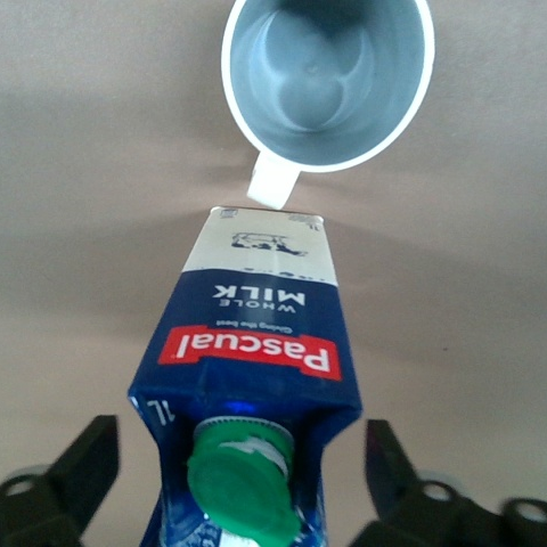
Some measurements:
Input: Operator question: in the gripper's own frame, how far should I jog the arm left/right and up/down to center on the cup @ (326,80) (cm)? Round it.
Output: 4 cm to the right, 17 cm up
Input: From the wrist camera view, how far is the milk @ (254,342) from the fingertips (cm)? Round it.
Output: 5 cm
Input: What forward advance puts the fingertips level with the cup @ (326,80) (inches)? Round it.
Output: 4 in
